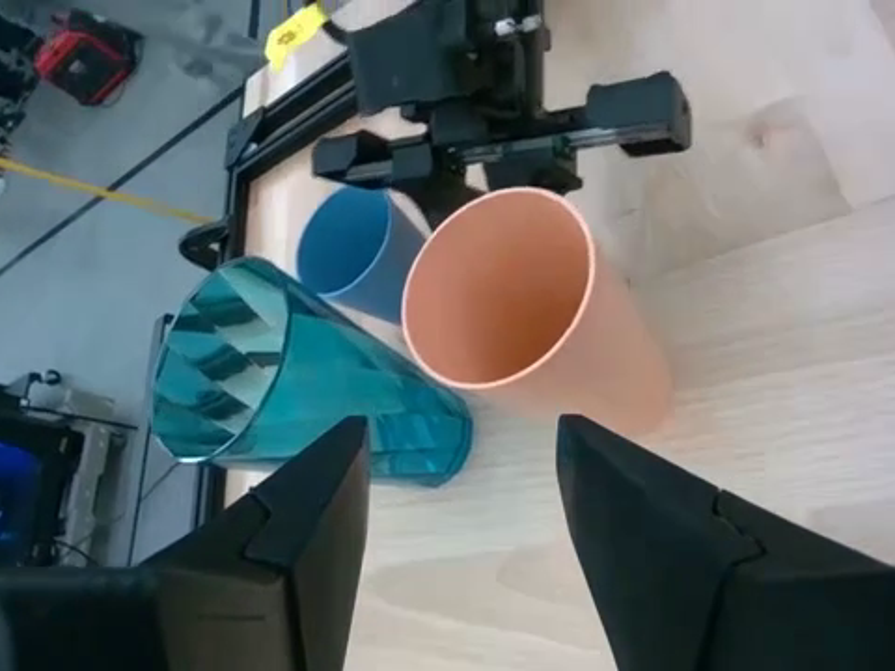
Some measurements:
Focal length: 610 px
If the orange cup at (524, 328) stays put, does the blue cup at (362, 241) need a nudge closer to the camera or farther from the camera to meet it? closer
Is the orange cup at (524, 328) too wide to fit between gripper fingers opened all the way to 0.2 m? No.
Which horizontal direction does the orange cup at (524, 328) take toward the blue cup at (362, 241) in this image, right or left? left
